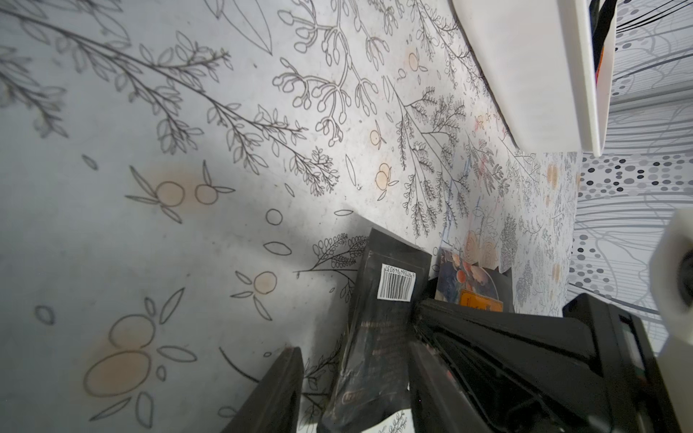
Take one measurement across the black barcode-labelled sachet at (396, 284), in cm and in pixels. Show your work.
True size ≈ 1.7 cm
Opposite edges: (394, 300), (399, 268)
Size in pixels = √((399 - 394)² + (300 - 268)²) = 32 px
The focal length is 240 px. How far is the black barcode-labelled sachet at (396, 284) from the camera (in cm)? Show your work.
Distance from the camera = focal length · true size / size in pixels = 240 · 1.7 / 32 = 12.8 cm
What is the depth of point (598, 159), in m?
0.640
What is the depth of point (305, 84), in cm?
9.7
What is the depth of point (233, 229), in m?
0.082
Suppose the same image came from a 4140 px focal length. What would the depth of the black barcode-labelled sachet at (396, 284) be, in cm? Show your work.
Distance from the camera = focal length · true size / size in pixels = 4140 · 1.7 / 32 = 219.9 cm
